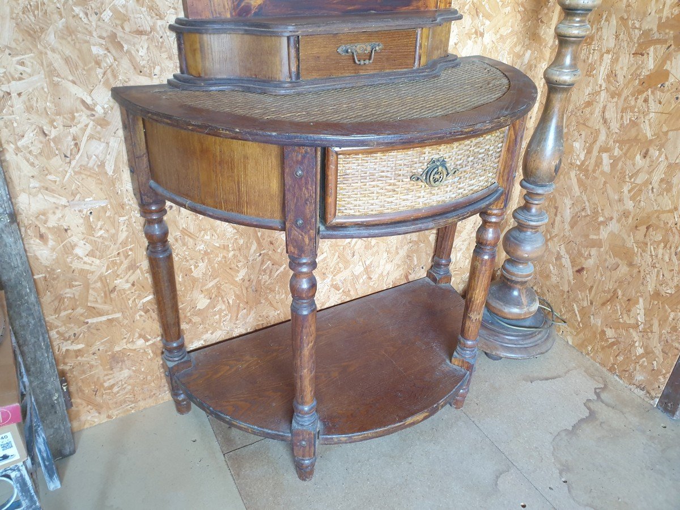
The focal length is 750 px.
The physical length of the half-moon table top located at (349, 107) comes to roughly seventy-seven centimetres.
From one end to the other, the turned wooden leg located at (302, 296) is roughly sixty-six centimetres.
